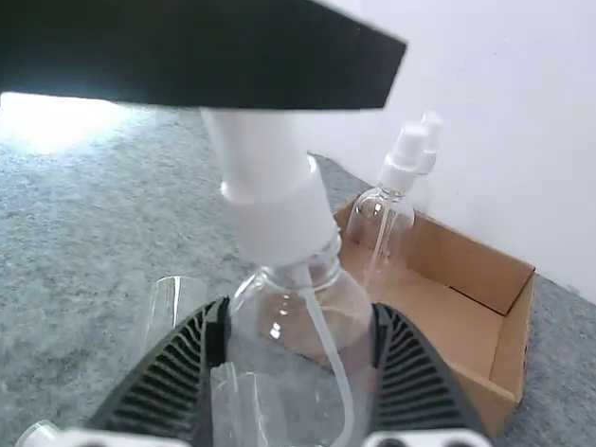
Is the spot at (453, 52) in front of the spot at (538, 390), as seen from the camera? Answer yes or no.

No.

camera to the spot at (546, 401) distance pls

11.7 inches.

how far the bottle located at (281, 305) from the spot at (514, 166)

15.7 inches.

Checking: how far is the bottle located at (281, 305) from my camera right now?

4.4 inches.

